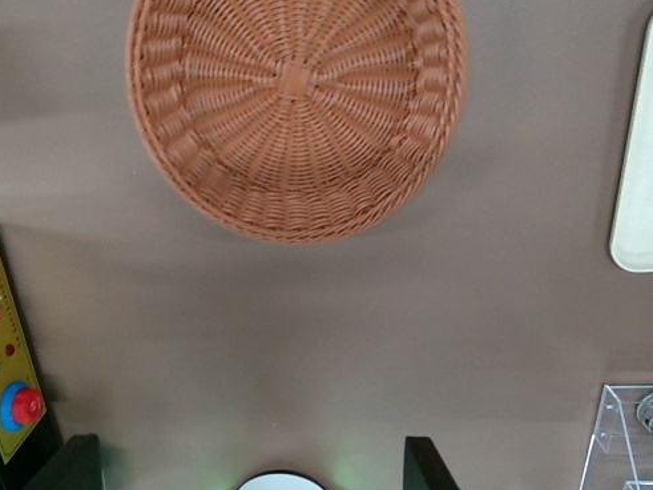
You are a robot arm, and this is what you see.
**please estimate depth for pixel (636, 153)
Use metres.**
roughly 0.522 m

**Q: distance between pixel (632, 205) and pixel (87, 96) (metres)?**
roughly 0.560 m

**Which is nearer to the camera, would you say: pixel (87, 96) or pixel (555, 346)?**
pixel (87, 96)

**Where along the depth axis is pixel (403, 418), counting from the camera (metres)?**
roughly 0.649 m

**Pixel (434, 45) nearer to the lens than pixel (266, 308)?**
yes

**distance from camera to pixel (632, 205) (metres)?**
roughly 0.542 m

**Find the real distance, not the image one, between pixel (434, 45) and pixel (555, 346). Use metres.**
roughly 0.367 m

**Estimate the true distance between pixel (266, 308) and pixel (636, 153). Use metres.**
roughly 0.409 m

